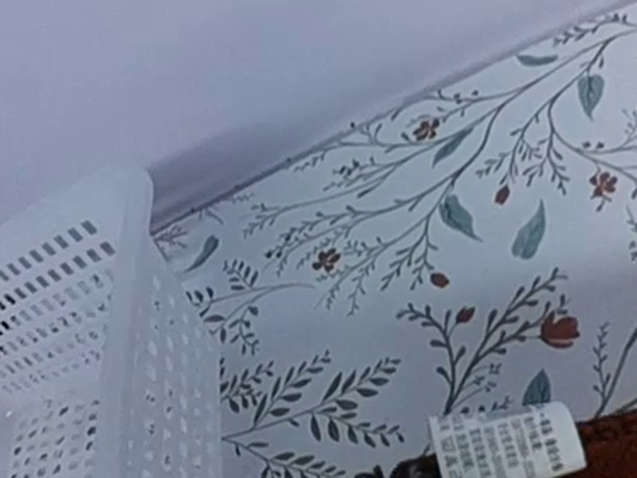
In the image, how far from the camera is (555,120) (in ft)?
0.901

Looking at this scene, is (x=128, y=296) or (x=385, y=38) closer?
(x=128, y=296)

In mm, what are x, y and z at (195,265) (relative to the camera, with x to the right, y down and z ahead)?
(-76, 17, 354)

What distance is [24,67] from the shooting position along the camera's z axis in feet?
1.040

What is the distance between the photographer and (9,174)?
37.5cm

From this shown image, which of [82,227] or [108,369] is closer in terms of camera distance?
[108,369]

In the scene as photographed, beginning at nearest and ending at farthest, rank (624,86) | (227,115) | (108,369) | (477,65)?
(108,369)
(624,86)
(477,65)
(227,115)

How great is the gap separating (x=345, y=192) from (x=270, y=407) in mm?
125

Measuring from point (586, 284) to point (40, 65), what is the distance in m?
0.321

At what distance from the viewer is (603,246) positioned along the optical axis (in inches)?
8.85

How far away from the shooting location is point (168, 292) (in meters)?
0.242

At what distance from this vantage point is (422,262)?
0.270 m

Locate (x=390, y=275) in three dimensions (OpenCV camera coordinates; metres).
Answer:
(0.034, 0.018, 0.275)

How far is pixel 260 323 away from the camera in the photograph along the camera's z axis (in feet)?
0.984

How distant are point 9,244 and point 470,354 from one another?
0.774 ft

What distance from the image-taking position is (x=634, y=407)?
0.603 feet

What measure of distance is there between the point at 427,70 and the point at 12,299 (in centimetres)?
28.4

